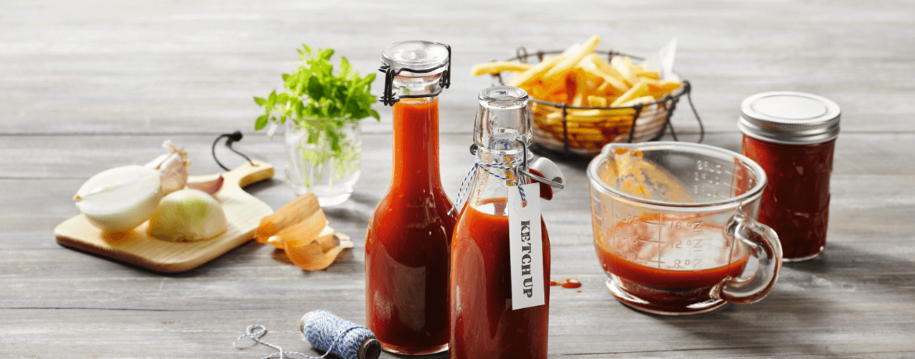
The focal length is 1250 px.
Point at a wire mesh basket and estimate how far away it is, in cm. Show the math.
Position in the image: (599, 119)
Edge pixels: (499, 82), (700, 123)
Span in the image = √((700 − 499)² + (123 − 82)²) = 205 px
Physical span ≈ 20.2 cm
Depth = focal length × physical span / span in the image = 1250 × 20.2 / 205 = 123.2 cm
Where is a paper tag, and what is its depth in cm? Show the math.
Position in the image: (525, 247)
Edge pixels: (523, 185), (527, 306)
Span in the image = √((527 − 523)² + (306 − 185)²) = 121 px
Physical span ≈ 7.9 cm
Depth = focal length × physical span / span in the image = 1250 × 7.9 / 121 = 81.6 cm
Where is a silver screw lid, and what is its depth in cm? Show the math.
Position in the image: (790, 117)
Edge pixels: (740, 114), (838, 120)
Span in the image = √((838 − 740)² + (120 − 114)²) = 98 px
Physical span ≈ 7.8 cm
Depth = focal length × physical span / span in the image = 1250 × 7.8 / 98 = 99.5 cm
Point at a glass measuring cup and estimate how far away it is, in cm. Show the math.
Position in the image: (681, 226)
Edge pixels: (587, 167), (770, 285)
Span in the image = √((770 − 587)² + (285 − 167)²) = 218 px
Physical span ≈ 16.4 cm
Depth = focal length × physical span / span in the image = 1250 × 16.4 / 218 = 94.0 cm
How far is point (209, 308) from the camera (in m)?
0.978
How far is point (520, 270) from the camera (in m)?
0.812
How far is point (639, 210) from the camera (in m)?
0.926
